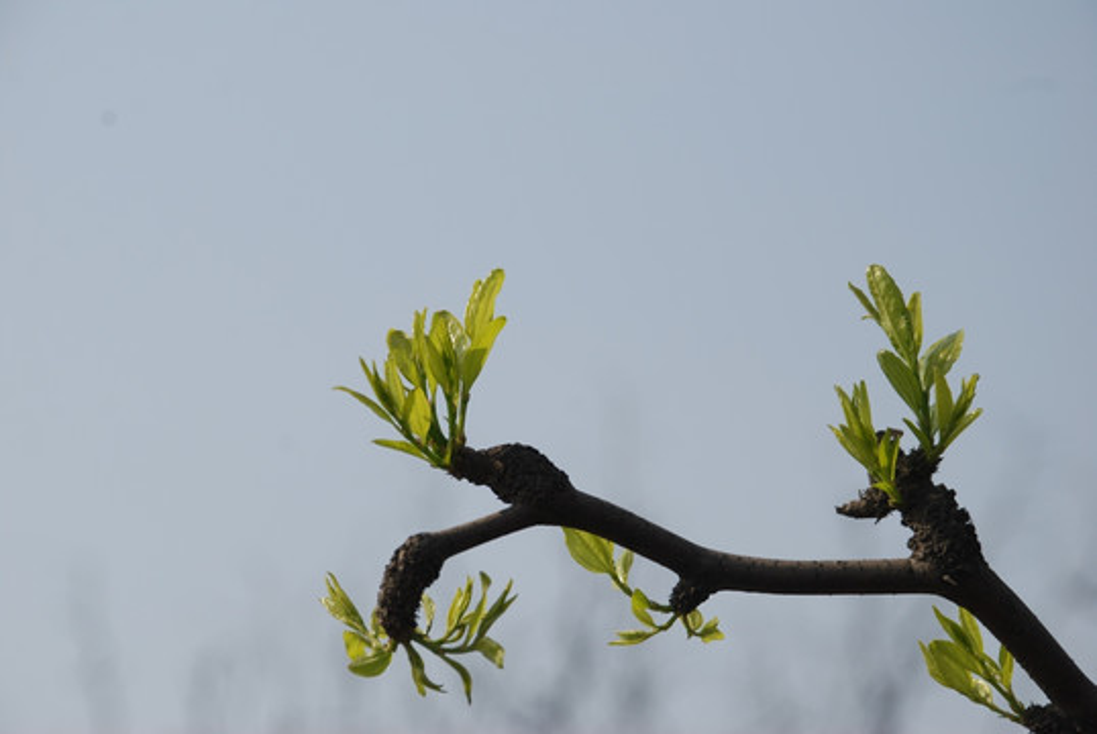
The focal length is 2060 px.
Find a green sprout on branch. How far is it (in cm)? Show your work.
Pixel: (906, 384)
Edge pixels: (885, 270), (898, 504)
Size in the image = sqrt((898 - 885)^2 + (504 - 270)^2) = 234 px
Physical size: about 8.1 cm
Distance = focal length * physical size / size in the image = 2060 * 8.1 / 234 = 71.3 cm
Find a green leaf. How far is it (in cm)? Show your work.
Pixel: (892, 312)
Edge pixels: (873, 266), (912, 361)
Size in the image = sqrt((912 - 873)^2 + (361 - 266)^2) = 103 px
Physical size: about 3.6 cm
Distance = focal length * physical size / size in the image = 2060 * 3.6 / 103 = 72.0 cm
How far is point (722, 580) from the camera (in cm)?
67.8
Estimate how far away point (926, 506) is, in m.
0.704
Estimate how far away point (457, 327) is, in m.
0.695
